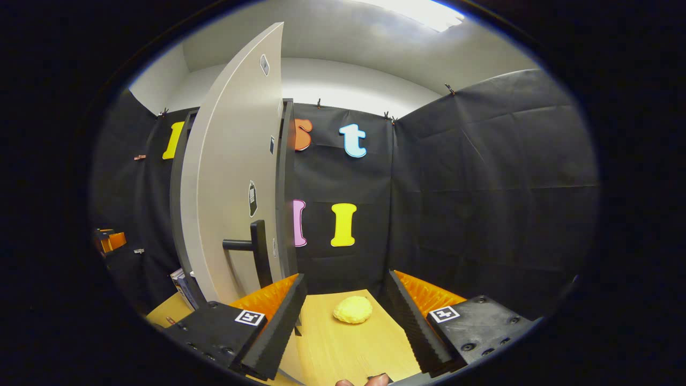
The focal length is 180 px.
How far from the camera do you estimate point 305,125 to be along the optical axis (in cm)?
85.3

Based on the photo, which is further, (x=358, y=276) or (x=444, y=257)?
(x=358, y=276)

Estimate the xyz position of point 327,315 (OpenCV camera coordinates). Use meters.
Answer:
(-0.067, 0.559, 0.552)

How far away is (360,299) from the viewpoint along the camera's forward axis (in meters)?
0.558

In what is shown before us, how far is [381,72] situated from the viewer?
1137 millimetres

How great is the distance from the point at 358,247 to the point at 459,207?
604mm

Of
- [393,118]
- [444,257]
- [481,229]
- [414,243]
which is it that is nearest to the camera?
[481,229]

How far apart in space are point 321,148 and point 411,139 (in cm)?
50.3

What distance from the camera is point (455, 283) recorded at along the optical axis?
521 millimetres

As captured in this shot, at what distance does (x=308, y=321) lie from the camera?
0.501 m

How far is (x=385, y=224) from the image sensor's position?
98.9 cm

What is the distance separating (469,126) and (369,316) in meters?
0.963

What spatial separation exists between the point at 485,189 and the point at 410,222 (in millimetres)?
453

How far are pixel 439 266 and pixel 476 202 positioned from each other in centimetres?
36.1

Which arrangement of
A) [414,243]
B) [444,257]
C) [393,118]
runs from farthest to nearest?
[393,118] → [414,243] → [444,257]

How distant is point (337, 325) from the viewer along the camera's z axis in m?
0.483

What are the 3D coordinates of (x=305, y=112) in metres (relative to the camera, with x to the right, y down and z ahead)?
(-0.223, -0.559, 0.861)

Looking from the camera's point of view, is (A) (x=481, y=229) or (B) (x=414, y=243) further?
(B) (x=414, y=243)

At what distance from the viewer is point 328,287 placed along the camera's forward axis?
0.890 meters

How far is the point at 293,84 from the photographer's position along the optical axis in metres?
0.916

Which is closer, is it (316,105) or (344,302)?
(344,302)

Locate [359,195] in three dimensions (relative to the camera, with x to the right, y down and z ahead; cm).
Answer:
(8.4, -1.0, 94.7)

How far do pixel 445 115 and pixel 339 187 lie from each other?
692 millimetres
